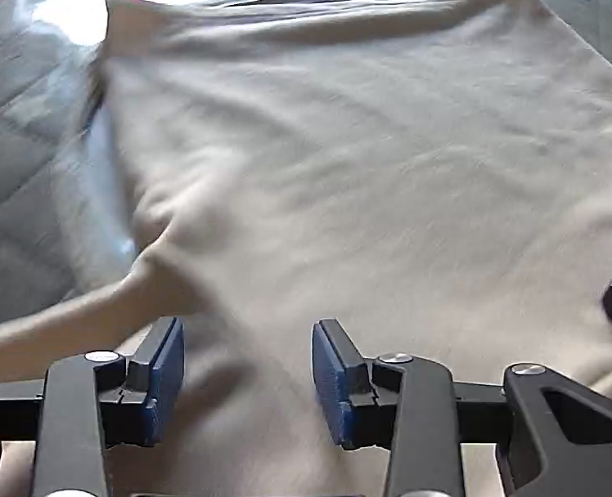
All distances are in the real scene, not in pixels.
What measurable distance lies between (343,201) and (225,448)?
4.45 inches

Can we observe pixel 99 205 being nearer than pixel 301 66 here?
Yes

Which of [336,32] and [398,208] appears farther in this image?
[336,32]

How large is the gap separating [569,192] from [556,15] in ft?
0.570

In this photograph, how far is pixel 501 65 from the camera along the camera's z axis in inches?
12.75

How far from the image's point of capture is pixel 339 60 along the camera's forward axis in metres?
0.313

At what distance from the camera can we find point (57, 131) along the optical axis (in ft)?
0.842

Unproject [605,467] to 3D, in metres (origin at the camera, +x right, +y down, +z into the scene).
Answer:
(0.039, 0.029, 0.068)

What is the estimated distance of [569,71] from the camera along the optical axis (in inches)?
12.68

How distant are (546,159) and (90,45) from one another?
0.249 meters

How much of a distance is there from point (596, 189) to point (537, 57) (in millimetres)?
120

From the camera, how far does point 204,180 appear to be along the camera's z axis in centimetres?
23.4

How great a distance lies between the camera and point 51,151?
24.7 cm

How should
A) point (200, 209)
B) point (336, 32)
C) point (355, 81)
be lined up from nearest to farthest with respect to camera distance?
point (200, 209), point (355, 81), point (336, 32)

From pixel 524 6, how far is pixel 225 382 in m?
0.323

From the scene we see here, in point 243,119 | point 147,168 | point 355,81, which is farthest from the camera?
point 355,81

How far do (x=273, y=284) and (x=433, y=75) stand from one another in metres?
0.169

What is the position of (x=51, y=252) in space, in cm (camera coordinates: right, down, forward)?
(-9.2, 0.3, 20.8)

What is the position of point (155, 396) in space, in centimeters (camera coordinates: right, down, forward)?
(-2.6, 2.7, 10.4)

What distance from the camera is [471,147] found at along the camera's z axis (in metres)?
0.266

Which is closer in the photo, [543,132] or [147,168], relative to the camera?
[147,168]

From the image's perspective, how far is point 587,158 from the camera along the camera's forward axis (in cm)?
26.7

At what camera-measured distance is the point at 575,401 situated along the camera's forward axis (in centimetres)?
8.8
